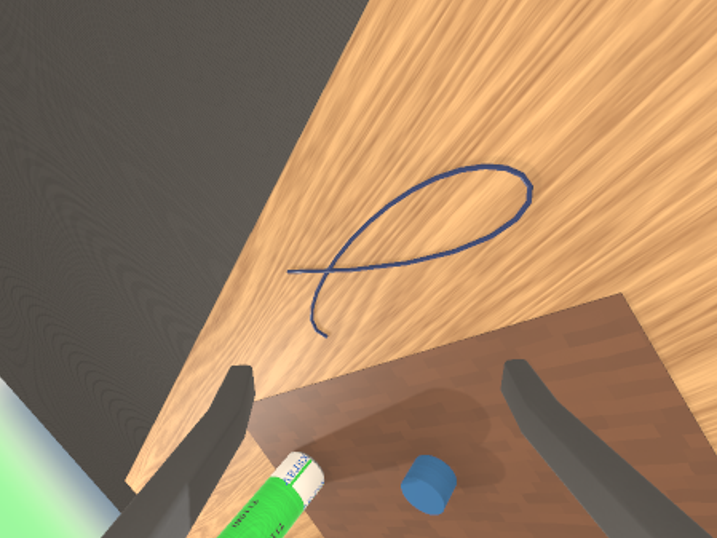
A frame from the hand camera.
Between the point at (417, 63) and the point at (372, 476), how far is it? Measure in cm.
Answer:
Approximately 40.5 cm.
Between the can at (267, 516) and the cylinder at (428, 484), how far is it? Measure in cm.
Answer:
Approximately 18.5 cm.
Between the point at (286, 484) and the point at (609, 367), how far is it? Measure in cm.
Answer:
Approximately 35.9 cm.
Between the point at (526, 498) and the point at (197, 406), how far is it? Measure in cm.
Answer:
Approximately 44.6 cm.
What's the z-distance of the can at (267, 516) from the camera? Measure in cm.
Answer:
I'd estimate 48.5 cm.
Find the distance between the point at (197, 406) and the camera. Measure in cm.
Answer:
Its depth is about 65.6 cm.
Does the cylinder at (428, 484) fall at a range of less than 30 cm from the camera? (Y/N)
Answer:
N
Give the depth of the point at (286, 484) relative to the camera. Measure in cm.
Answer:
51.6 cm or so.
